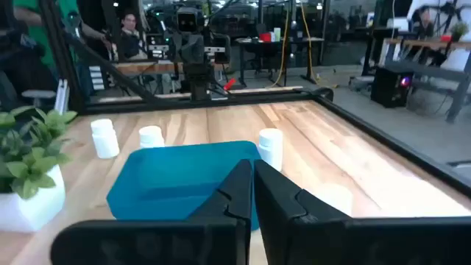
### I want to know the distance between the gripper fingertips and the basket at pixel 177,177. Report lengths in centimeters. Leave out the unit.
24.8

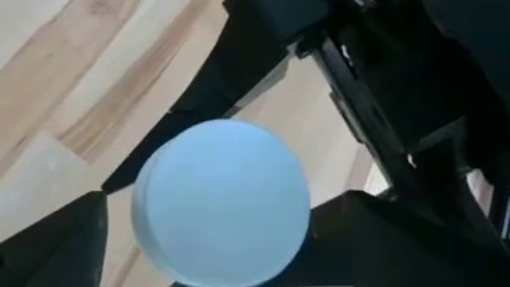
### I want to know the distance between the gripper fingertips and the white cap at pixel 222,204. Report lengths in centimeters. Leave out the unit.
1.5

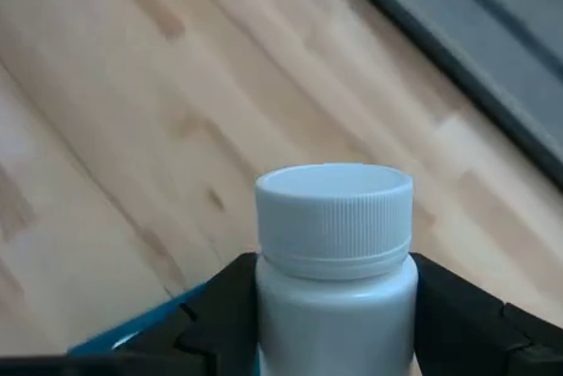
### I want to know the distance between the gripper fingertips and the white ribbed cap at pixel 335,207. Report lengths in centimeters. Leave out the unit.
3.8

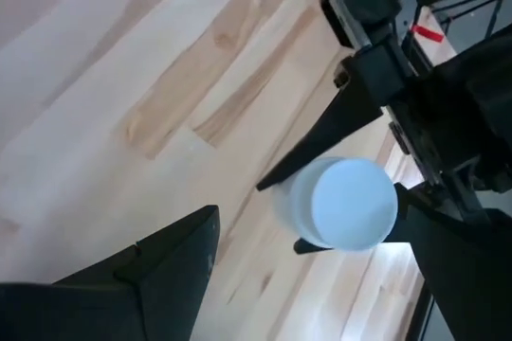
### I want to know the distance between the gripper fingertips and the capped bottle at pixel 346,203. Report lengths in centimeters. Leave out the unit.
1.3

